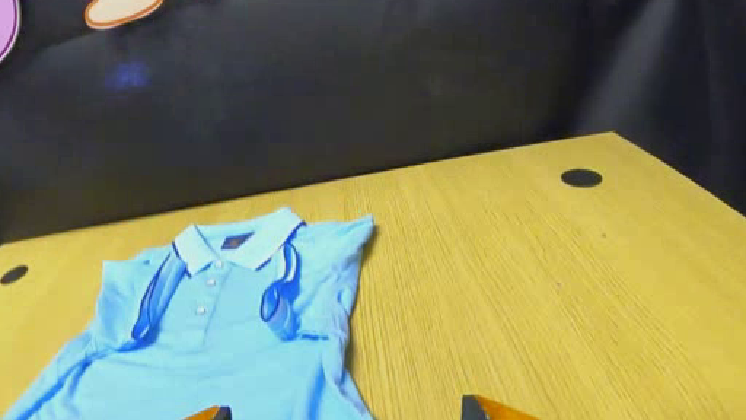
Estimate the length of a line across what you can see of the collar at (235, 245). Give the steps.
Physical size ≈ 14.0 cm
Endpoints: (180, 256), (290, 235)
Size in the image = √((290 − 180)² + (256 − 235)²) = 112 px
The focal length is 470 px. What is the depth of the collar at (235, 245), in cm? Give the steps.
Distance from the camera = focal length × physical size / size in the image = 470 × 14.0 / 112 = 58.8 cm
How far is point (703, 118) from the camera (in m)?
0.69
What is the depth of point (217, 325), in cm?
41.4
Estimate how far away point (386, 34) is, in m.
0.59
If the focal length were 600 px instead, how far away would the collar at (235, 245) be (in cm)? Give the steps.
Distance from the camera = focal length × physical size / size in the image = 600 × 14.0 / 112 = 75.0 cm
